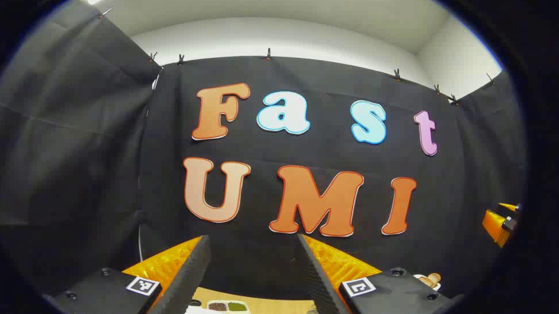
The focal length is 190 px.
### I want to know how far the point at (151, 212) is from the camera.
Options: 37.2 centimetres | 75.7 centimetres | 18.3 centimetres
75.7 centimetres

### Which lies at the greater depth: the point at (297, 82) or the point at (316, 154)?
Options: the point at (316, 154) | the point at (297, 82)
the point at (297, 82)

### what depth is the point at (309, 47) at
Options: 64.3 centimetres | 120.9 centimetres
120.9 centimetres

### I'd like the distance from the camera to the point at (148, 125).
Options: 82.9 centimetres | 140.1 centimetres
82.9 centimetres

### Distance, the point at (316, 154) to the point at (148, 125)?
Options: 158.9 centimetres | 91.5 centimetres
91.5 centimetres

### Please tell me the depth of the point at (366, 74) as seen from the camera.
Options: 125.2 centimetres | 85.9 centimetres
85.9 centimetres

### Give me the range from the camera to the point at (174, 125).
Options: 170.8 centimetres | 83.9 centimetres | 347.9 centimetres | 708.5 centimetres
83.9 centimetres

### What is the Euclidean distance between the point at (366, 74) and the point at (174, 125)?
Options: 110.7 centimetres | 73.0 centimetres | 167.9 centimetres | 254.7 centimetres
110.7 centimetres

